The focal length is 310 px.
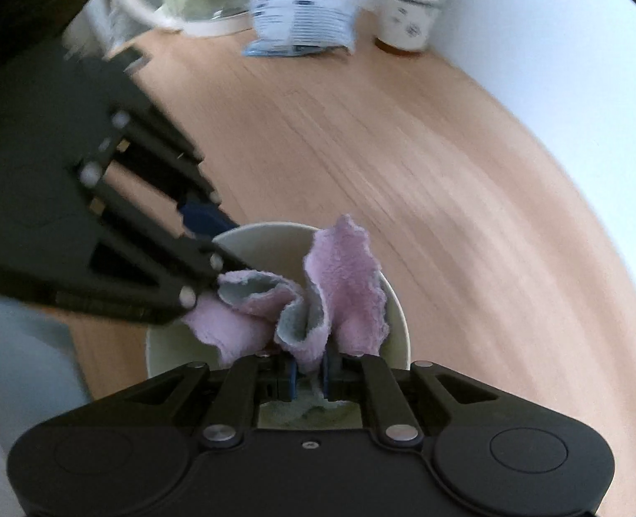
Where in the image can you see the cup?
(409,14)

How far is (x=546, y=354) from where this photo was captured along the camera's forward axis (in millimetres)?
182

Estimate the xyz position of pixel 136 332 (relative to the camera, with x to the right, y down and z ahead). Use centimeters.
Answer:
(-12.8, 5.1, 18.7)

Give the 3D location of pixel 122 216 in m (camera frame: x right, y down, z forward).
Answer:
(-0.062, -0.014, 0.084)

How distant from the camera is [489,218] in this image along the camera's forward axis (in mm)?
225

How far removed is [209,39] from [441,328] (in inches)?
17.22

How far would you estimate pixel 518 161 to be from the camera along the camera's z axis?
9.90 inches

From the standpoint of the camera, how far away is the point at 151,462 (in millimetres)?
41

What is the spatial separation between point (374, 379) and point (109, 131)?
0.127m

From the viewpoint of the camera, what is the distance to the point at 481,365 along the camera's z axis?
0.182m

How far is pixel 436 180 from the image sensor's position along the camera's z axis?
237 mm

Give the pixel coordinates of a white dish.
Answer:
[181,9]

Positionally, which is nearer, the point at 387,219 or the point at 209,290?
the point at 209,290

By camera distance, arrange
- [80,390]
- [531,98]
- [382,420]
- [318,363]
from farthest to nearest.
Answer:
[531,98] > [80,390] > [318,363] > [382,420]

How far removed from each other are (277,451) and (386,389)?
1.43 inches

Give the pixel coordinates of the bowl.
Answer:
(397, 317)

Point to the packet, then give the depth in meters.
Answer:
(301, 18), 0.260 meters

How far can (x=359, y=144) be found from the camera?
0.249 m

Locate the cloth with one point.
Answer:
(343, 275)

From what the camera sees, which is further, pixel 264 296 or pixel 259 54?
pixel 259 54

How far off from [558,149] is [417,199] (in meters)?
0.205

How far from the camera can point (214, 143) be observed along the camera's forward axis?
9.81 inches
